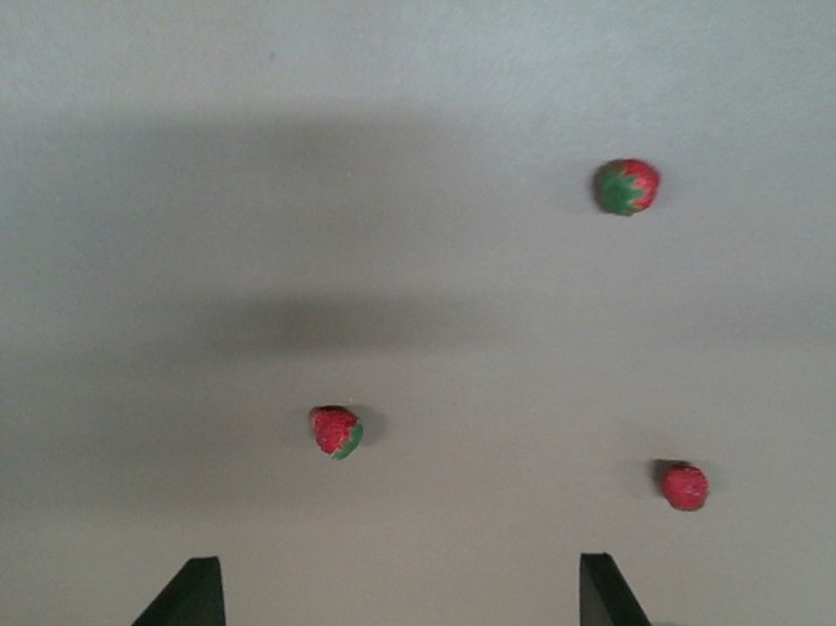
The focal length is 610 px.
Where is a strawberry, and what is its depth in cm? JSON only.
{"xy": [623, 185], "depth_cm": 33.6}
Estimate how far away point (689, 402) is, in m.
0.41
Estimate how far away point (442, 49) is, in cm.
32.7
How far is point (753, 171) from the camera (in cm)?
35.2
